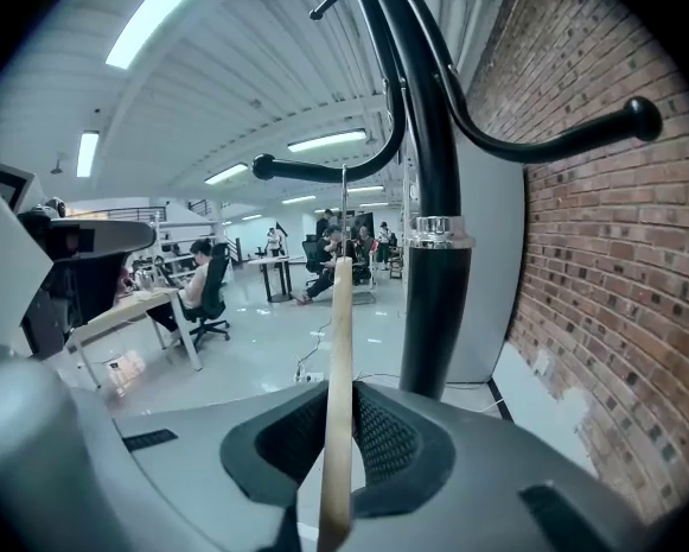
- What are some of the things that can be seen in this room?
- Coat rack, hanger, desks, chairs, people, ceiling lights, wall
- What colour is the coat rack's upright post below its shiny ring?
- The post is black.
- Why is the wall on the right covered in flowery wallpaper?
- It isn't wallpapered; the wall on the right is reddish-brown brick.
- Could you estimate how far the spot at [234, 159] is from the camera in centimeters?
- Depth: 279 cm.
